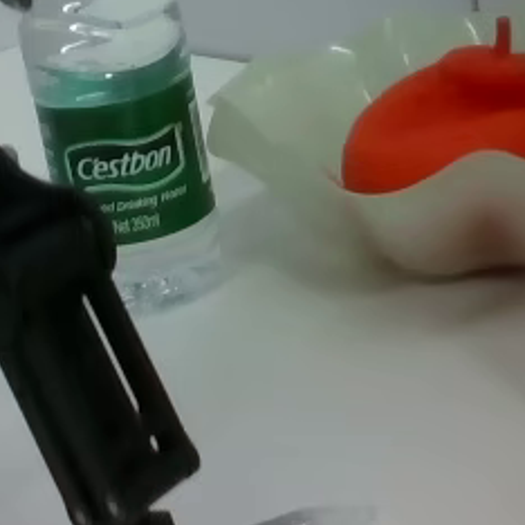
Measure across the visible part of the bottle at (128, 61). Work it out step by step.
Physical size ≈ 5.9 cm
Edges: (30, 84), (187, 49)
Size in the image = √((187 - 30)² + (84 - 49)²) = 161 px
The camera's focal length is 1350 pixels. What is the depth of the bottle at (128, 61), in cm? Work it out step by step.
Distance from the camera = focal length · physical size / size in the image = 1350 · 5.9 / 161 = 49.5 cm
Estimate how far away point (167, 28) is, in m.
0.48
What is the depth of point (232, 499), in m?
0.38
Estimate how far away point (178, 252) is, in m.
0.49
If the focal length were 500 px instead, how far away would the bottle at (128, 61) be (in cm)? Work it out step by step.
Distance from the camera = focal length · physical size / size in the image = 500 · 5.9 / 161 = 18.3 cm
